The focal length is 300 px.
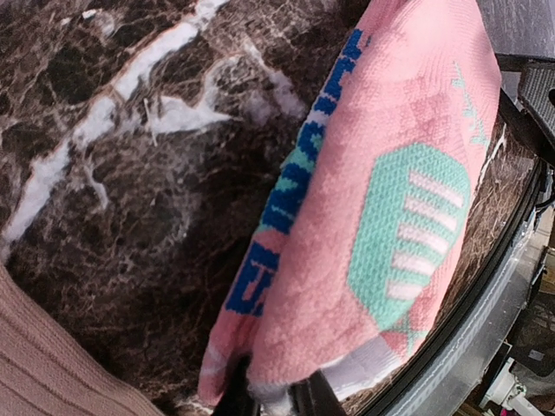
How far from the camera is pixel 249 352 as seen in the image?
0.07 meters

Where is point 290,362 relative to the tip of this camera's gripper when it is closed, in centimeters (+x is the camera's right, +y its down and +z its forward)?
(0.2, -2.0, -3.2)

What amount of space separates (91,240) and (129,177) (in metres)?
0.02

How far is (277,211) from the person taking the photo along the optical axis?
7.1 cm

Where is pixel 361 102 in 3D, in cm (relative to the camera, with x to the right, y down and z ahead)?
(2.2, -2.6, 6.8)

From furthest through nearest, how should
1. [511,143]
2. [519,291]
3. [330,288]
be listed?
[519,291], [511,143], [330,288]

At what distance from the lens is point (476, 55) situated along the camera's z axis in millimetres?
94

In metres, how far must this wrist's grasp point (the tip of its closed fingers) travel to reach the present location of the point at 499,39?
0.25

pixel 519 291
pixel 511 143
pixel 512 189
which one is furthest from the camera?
pixel 519 291

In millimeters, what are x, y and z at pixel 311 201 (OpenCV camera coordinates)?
(9, -2, 65)

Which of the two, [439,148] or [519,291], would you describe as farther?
[519,291]

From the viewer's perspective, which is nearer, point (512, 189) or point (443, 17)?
point (443, 17)

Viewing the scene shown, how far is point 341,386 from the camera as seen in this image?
7.7 centimetres

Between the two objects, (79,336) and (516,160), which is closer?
(79,336)

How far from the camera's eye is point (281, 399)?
0.202ft

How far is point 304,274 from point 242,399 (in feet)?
0.11

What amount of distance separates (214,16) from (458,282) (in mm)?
223

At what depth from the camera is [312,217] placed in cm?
6.4

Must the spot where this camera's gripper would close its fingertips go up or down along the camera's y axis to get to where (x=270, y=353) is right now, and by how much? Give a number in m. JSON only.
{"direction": "up", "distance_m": 0.022}

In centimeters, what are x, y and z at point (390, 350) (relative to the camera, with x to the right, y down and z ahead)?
(3.6, 4.3, 7.8)

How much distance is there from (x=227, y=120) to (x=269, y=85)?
1.5cm

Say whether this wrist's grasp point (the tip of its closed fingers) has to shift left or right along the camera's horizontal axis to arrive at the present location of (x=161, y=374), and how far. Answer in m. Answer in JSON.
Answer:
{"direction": "left", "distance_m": 0.037}

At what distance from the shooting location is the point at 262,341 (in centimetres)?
6.1

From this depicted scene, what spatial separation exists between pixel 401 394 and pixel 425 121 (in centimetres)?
22.3

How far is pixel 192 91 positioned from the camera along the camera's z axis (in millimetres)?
66

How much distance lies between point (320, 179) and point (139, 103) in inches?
1.76

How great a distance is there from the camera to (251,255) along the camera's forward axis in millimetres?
72
